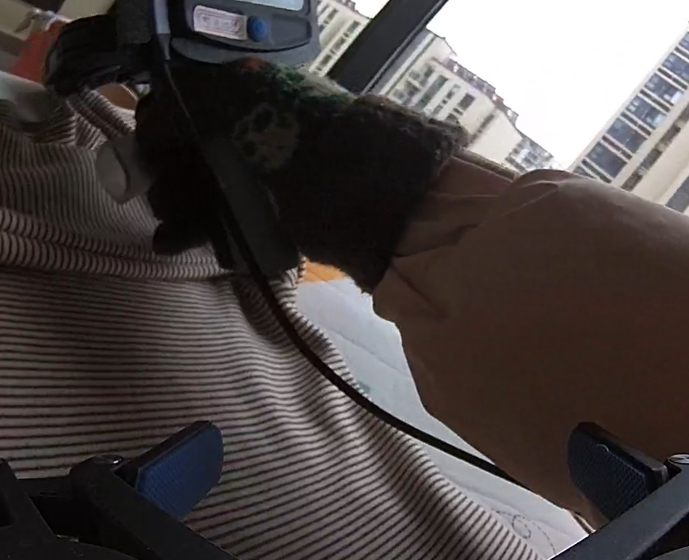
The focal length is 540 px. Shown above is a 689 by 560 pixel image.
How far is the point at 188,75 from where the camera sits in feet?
0.68

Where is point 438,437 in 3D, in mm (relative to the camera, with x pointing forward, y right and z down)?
(327, 58, 98)

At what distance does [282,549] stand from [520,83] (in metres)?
1.20

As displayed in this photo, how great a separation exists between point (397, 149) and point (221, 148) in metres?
0.07

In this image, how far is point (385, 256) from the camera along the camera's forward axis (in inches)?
8.20

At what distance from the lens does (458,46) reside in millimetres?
1146

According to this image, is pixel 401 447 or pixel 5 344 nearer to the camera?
pixel 5 344

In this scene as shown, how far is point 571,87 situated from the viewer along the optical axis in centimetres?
114.0

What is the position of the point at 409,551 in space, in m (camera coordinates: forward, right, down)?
(0.199, 0.024, 0.109)

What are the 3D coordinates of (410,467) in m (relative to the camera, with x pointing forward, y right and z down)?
(0.240, 0.029, 0.086)

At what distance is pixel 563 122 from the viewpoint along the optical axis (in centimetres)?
116.6

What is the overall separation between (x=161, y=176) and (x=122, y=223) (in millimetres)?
36

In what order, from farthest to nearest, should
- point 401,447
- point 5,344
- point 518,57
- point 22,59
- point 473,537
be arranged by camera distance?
point 22,59, point 518,57, point 401,447, point 473,537, point 5,344

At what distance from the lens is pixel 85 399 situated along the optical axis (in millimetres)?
167

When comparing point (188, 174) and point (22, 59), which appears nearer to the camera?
point (188, 174)

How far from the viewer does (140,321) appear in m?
0.22

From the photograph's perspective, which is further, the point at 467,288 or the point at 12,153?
the point at 12,153

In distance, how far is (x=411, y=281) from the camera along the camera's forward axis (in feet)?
0.67

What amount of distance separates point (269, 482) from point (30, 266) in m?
0.13

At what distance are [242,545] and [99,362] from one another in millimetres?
84

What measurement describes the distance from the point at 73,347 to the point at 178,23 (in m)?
0.13

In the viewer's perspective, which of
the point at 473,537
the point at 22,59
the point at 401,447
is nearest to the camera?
the point at 473,537

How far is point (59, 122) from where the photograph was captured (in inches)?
10.74
